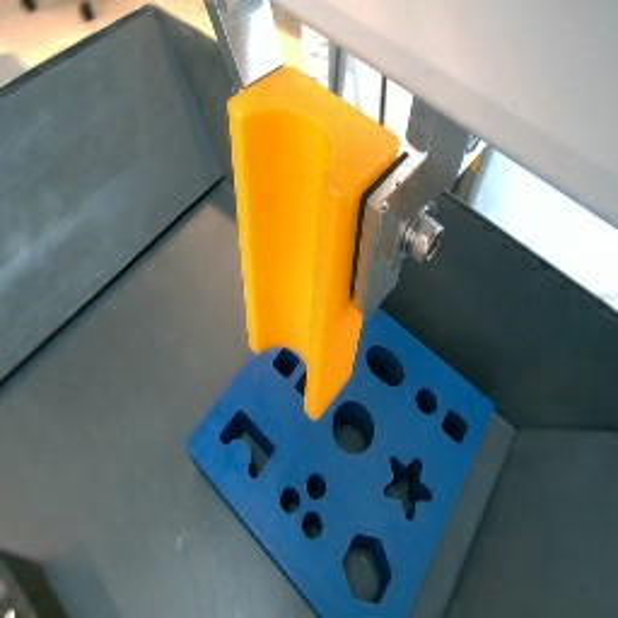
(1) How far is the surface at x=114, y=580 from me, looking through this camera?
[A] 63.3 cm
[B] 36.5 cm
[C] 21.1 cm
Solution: B
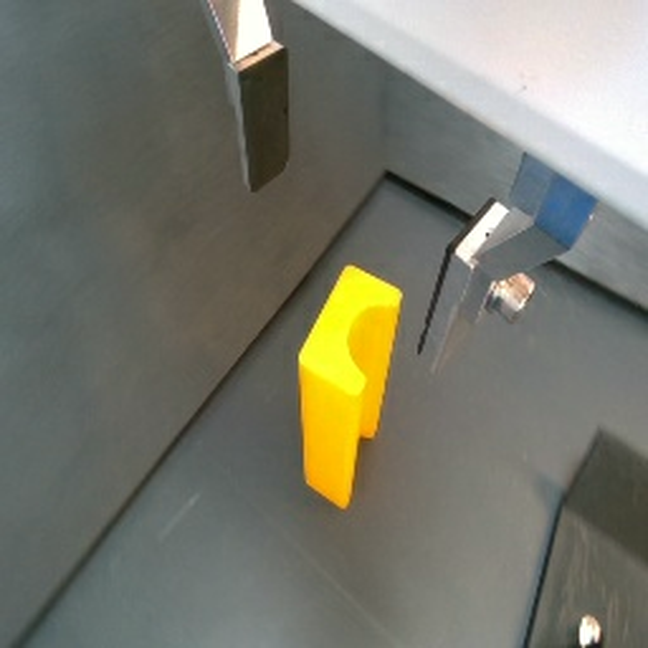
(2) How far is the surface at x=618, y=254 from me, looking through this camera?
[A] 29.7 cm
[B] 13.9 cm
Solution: A
